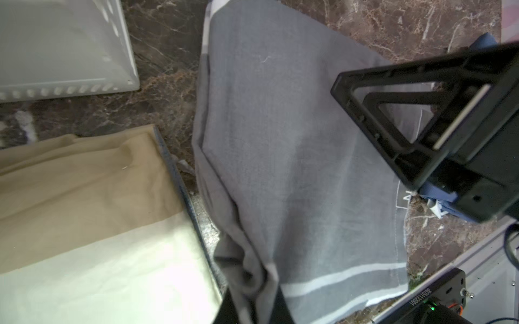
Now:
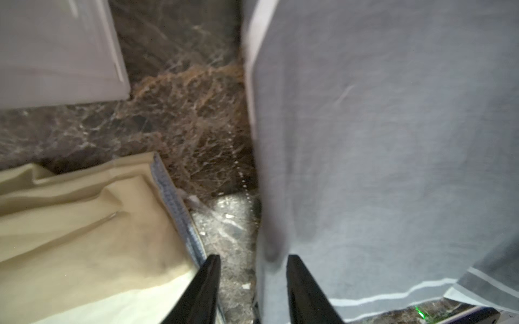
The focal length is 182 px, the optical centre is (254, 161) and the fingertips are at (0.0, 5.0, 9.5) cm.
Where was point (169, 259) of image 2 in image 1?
[168, 196]
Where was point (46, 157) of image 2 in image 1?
[79, 131]
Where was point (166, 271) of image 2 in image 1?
[165, 207]
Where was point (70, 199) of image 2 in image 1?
[97, 149]
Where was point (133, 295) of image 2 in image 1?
[140, 231]
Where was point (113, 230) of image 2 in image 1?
[126, 173]
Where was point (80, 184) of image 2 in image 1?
[103, 142]
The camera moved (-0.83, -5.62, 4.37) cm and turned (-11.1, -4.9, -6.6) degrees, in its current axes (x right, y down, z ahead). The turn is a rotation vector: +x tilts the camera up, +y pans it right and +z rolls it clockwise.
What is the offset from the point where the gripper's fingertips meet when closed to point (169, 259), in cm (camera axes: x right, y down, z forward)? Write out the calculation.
Match in image 1: (168, 196)
Lens distortion: small
With the camera's turn undone = (168, 196) rotated by (11.1, 4.9, 6.6) degrees = (186, 151)
Parallax in y = 151 - 259 = -108 px
Pixels from centre = 151 - 161 = -10 px
Depth = (focal length · move down - pixels from centre · move ahead) / parallax = (182 · (-5.62) - (-10) · 4.37) / (-108) = (-1022.84 - (-43.7)) / (-108) = -979.14 / (-108) = 9.1 cm
Right of the camera ≈ -4.2 cm
Down from the camera ≈ 4.6 cm
From the fingertips = (right, down, depth) - fingertips = (-4.2, 4.6, 9.1) - (0.0, 5.0, 9.5) = (-4.2, -0.4, -0.4) cm
Would the fingertips close on that exact spot? maybe
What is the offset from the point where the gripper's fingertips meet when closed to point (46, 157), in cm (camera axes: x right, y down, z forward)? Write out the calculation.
Match in image 1: (79, 131)
Lens distortion: small
With the camera's turn undone = (79, 131) rotated by (11.1, 4.9, 6.6) degrees = (104, 78)
Parallax in y = 78 - 157 = -79 px
Pixels from centre = 78 - 161 = -83 px
Depth = (focal length · move down - pixels from centre · move ahead) / parallax = (182 · (-5.62) - (-83) · 4.37) / (-79) = (-1022.84 - (-362.71)) / (-79) = -660.13 / (-79) = 8.4 cm
Right of the camera = (x - centre x) · depth / focal length = (46 - 254) · 8.4 / 182 = -9.6 cm
Down from the camera = (y - centre y) · depth / focal length = (157 - 161) · 8.4 / 182 = -0.2 cm
From the fingertips = (right, down, depth) - fingertips = (-9.6, -0.2, 8.4) - (0.0, 5.0, 9.5) = (-9.6, -5.2, -1.1) cm
Would the fingertips close on that exact spot? no
